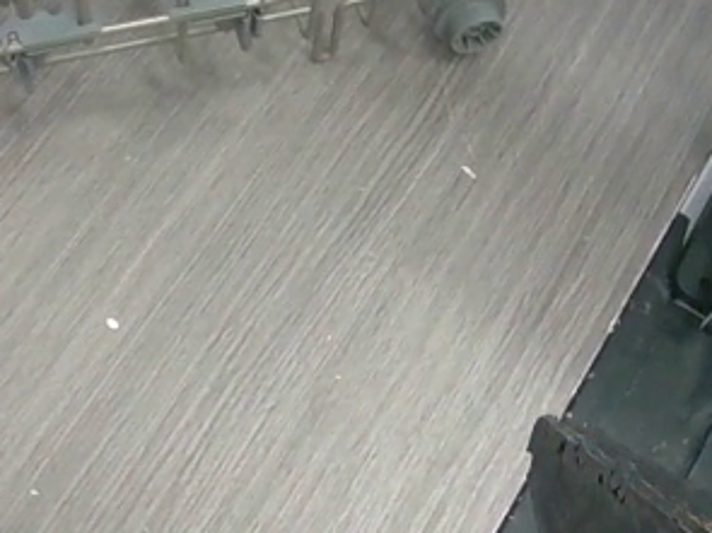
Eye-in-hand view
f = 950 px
### What is the true 3D distance from the surface at (575, 247) to the surface at (686, 218)?
About 0.061 metres

### What is the distance between the camera and the surface at (25, 362)?
About 0.400 metres

### How far do you reckon the surface at (635, 428) is from the surface at (153, 153)?
About 0.257 metres

### From the camera, how far is the surface at (686, 218)?
About 0.482 metres

